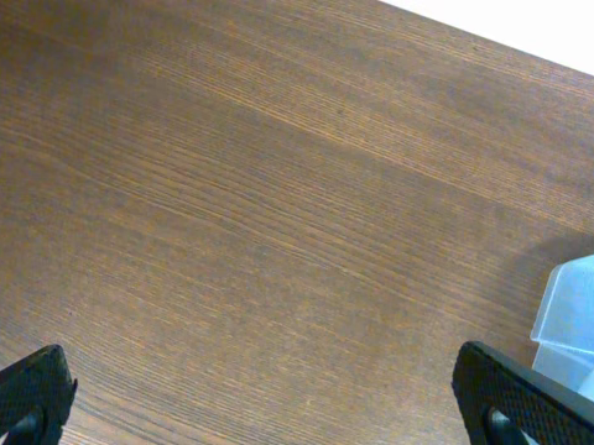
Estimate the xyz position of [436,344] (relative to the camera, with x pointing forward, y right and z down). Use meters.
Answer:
(0.310, 0.104, 0.092)

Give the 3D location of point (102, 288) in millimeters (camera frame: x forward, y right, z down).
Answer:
(293, -148, 50)

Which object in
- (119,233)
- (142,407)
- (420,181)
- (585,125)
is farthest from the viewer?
(585,125)

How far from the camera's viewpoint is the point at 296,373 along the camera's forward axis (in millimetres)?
295

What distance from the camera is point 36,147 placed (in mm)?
310

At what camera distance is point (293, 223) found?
31.8cm

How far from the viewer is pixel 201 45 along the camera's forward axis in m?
0.343

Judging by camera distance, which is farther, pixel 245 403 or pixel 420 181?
pixel 420 181

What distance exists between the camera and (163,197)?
31.2 cm

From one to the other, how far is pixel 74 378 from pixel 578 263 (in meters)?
0.396

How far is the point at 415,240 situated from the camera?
1.068ft

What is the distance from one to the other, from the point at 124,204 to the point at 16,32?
0.610ft

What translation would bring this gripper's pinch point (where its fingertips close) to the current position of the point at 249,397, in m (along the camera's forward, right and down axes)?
(0.194, -0.027, 0.093)

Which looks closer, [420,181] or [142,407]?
[142,407]

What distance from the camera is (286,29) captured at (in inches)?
13.91

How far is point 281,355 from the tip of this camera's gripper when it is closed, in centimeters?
21.2

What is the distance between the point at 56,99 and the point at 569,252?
439 mm

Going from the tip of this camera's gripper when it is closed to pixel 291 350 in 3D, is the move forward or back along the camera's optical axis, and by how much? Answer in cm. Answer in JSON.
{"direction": "forward", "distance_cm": 20.4}

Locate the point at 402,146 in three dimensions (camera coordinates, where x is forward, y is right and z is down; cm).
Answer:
(34.1, 8.7, -6.3)

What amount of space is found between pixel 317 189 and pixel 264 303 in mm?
99

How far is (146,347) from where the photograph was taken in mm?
288

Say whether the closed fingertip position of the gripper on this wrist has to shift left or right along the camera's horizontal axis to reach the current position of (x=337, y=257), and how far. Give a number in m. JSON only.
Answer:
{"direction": "right", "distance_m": 0.038}

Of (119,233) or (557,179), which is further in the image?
(557,179)

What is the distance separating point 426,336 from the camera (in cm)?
31.1

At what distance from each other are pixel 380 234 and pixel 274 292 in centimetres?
9.6

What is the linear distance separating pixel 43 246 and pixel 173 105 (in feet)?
0.499

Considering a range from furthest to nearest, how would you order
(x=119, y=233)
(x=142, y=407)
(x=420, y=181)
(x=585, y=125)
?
1. (x=585, y=125)
2. (x=420, y=181)
3. (x=119, y=233)
4. (x=142, y=407)
